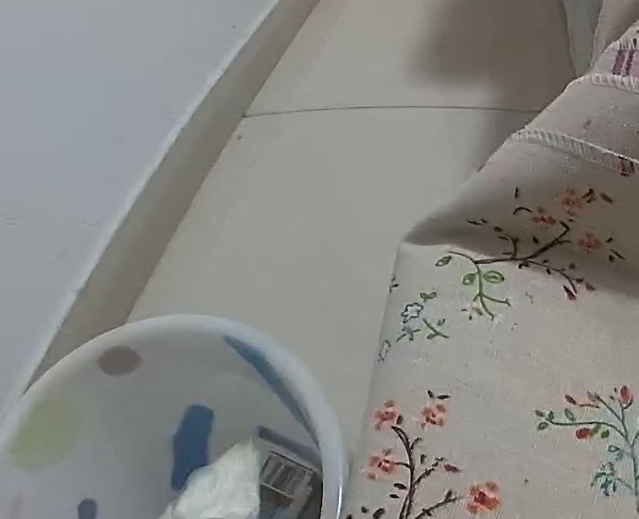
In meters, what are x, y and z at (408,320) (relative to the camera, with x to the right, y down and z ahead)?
(0.034, 0.022, 0.215)

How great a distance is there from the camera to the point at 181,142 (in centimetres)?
84.8

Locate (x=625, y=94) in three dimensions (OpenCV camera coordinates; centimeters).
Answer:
(10.8, -6.5, 17.6)

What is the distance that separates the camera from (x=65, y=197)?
0.655 metres

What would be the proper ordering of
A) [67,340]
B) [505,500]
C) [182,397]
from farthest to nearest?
[67,340]
[182,397]
[505,500]

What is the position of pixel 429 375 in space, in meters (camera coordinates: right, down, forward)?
(0.039, 0.038, 0.194)

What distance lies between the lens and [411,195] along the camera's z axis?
74.9 cm

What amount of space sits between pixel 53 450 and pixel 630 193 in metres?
0.296

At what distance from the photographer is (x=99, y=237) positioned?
0.707 meters

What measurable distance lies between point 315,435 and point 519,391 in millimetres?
78

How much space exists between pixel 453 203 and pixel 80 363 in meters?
0.192

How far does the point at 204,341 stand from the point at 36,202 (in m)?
0.460

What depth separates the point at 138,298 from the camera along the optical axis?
75.3 cm

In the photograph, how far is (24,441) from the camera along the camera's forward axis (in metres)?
0.251

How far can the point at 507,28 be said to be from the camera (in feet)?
3.346

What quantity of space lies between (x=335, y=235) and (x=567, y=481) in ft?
1.925

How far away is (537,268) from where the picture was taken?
214mm

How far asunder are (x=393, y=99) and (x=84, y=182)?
50.5 centimetres

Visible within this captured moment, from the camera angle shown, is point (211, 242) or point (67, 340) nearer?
point (67, 340)

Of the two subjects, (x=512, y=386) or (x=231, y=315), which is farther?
(x=231, y=315)

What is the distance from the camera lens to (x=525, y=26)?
1015 mm

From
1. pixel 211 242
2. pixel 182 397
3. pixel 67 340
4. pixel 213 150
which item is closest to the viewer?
pixel 182 397
